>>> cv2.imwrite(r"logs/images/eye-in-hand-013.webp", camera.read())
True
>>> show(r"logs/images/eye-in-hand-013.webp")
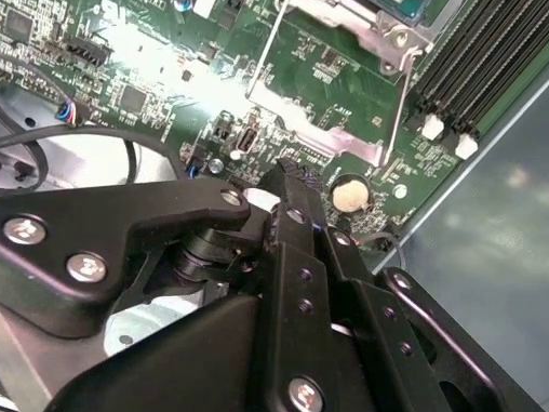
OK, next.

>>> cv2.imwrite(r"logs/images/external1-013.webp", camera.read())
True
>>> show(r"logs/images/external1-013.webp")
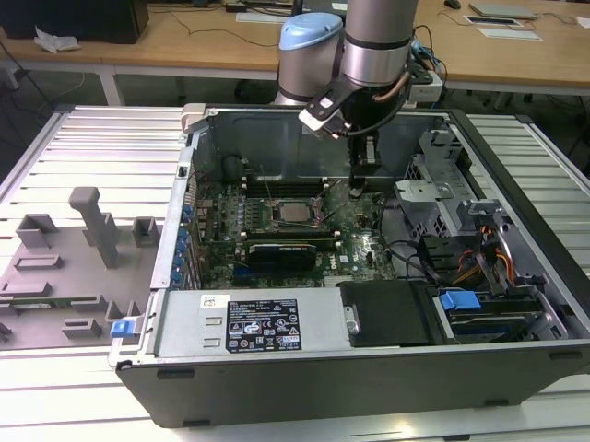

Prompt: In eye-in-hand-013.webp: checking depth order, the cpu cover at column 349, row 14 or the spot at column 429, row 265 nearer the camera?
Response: the cpu cover at column 349, row 14

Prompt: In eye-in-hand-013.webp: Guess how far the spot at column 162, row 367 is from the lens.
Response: roughly 6.2 centimeters

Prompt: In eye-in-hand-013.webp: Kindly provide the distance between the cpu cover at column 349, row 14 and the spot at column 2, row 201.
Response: roughly 15.9 centimeters

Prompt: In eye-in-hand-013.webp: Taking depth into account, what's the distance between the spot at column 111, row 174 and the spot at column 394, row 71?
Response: roughly 16.4 centimeters

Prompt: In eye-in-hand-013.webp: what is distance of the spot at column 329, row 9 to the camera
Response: roughly 18.2 centimeters

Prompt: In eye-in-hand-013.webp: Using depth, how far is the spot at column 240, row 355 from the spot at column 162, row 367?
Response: roughly 1.5 centimeters

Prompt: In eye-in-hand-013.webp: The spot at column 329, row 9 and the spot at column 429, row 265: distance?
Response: roughly 13.3 centimeters

